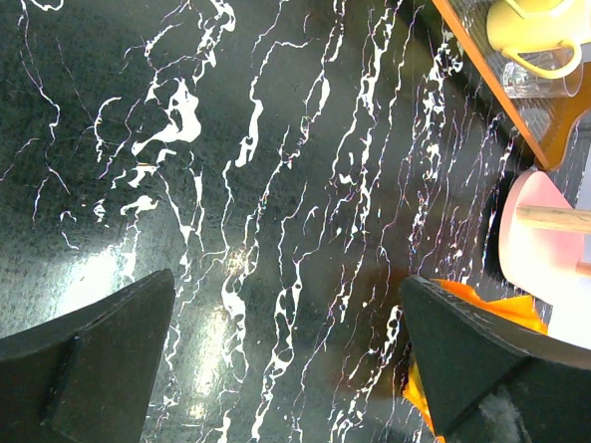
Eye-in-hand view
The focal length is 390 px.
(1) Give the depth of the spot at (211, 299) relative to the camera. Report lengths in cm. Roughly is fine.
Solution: 28 cm.
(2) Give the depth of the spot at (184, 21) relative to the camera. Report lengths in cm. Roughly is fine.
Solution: 25 cm.
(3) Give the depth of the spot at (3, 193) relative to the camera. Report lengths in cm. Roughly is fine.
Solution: 20 cm.
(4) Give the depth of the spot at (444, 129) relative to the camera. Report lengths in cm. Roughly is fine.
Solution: 46 cm.
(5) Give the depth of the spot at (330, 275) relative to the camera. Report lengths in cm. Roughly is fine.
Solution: 36 cm.
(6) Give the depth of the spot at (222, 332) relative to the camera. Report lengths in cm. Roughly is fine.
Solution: 29 cm.
